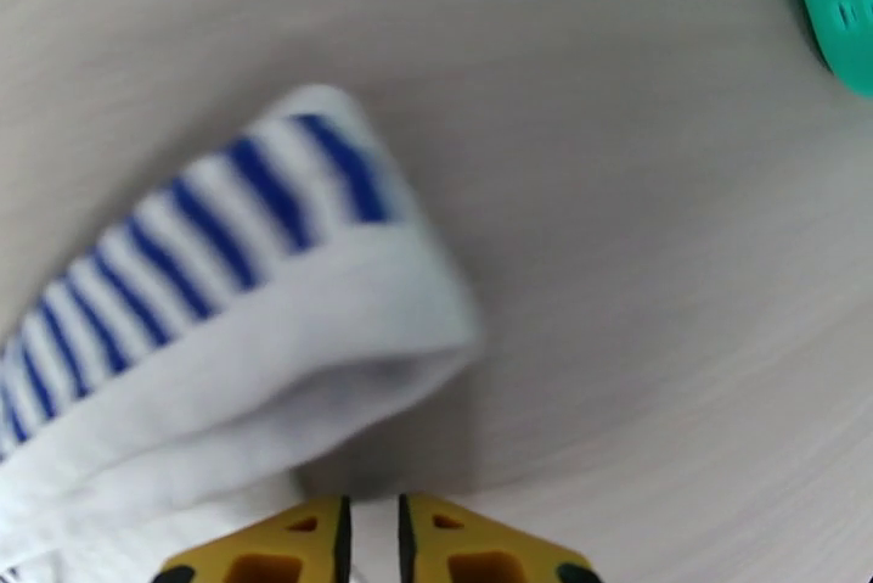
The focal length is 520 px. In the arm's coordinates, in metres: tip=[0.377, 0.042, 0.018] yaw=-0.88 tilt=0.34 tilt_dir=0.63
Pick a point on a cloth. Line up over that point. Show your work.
Cloth: pixel (74, 442)
Where the gripper would land: (395, 497)
Gap right in the picture ≈ -0.064 m
Gap up in the picture ≈ 0.014 m
Picture right, in the arm's axes = (cos(yaw), sin(yaw)) = (cos(-0.88), sin(-0.88)) = (0.637, -0.771)
Picture up, in the arm's axes = (-sin(yaw), cos(yaw)) = (0.771, 0.637)
Move = gap right × picture right + gap up × picture up = -0.064 × (0.637, -0.771) + 0.014 × (0.771, 0.637) = (-0.030, 0.058) m
Goal = tip + move = (0.377, 0.042) + (-0.030, 0.058) = (0.347, 0.100) m
Length of the move = √((-0.030)² + 0.058²) = 0.065 m
Lined up already (within 0.02 m)? 0.065 ≥ 0.02, so no
